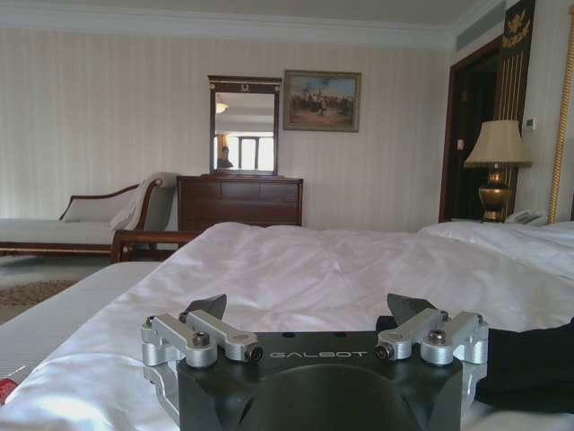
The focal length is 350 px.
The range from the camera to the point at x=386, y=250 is 126 cm.
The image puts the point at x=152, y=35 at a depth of 355 cm.
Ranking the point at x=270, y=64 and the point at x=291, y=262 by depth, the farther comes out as the point at x=270, y=64.
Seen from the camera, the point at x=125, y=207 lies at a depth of 355 cm.
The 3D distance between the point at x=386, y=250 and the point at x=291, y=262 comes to 42 cm.
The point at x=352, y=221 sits 388 cm from the camera.
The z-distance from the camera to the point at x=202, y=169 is 372 cm.
